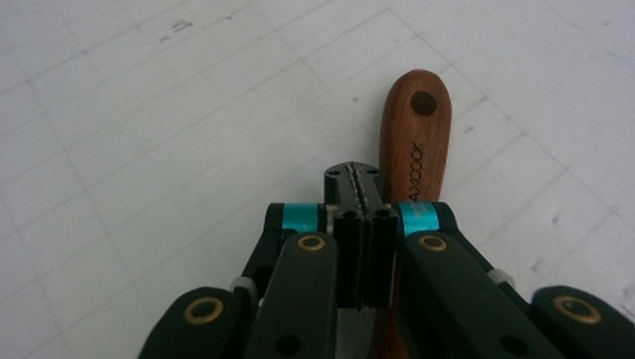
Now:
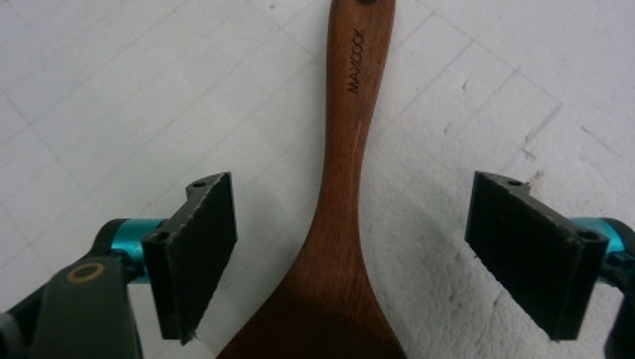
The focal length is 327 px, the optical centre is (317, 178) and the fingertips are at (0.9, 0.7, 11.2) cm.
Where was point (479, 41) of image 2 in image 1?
[572, 170]
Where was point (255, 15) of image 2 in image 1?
[337, 106]
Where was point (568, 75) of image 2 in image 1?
out of view
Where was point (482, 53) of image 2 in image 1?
[576, 185]
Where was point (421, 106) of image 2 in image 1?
[508, 237]
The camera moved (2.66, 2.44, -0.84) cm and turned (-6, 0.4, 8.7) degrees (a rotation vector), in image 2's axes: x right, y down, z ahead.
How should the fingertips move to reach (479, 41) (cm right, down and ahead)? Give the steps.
Match in image 1: (572, 170)
Lens distortion: small
Without the rotation = (572, 170) rotated by (6, -0.4, -8.7) degrees = (565, 97)
Parallax in x = 565 - 479 = 86 px
Pixels from centre = 565 - 317 = 248 px
Depth = (focal length * move right - pixels from centre * move ahead) / parallax = (327 * 2.66 - 248 * (-0.84)) / 86 = (869.82 - (-208.32)) / 86 = 1078.14 / 86 = 12.5 cm
Right of the camera = (x - centre x) * depth / focal length = (479 - 317) * 12.5 / 327 = 6.2 cm
Down from the camera = (y - centre y) * depth / focal length = (41 - 178) * 12.5 / 327 = -5.2 cm
From the fingertips = (right, down, depth) - fingertips = (6.2, -5.2, 12.5) - (0.9, 0.7, 11.2) = (5.3, -5.9, 1.3) cm
Would closing now pinch that exact spot? no
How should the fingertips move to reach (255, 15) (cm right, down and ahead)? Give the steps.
Match in image 1: (337, 106)
Lens distortion: small
Without the rotation = (337, 106) rotated by (6, -0.4, -8.7) degrees = (321, 67)
Parallax in x = 321 - 255 = 66 px
Pixels from centre = 321 - 317 = 4 px
Depth = (focal length * move right - pixels from centre * move ahead) / parallax = (327 * 2.66 - 4 * (-0.84)) / 66 = (869.82 - (-3.36)) / 66 = 873.18 / 66 = 13.2 cm
Right of the camera = (x - centre x) * depth / focal length = (255 - 317) * 13.2 / 327 = -2.5 cm
Down from the camera = (y - centre y) * depth / focal length = (15 - 178) * 13.2 / 327 = -6.6 cm
From the fingertips = (right, down, depth) - fingertips = (-2.5, -6.6, 13.2) - (0.9, 0.7, 11.2) = (-3.4, -7.3, 2.0) cm
Would closing now pinch that exact spot? no
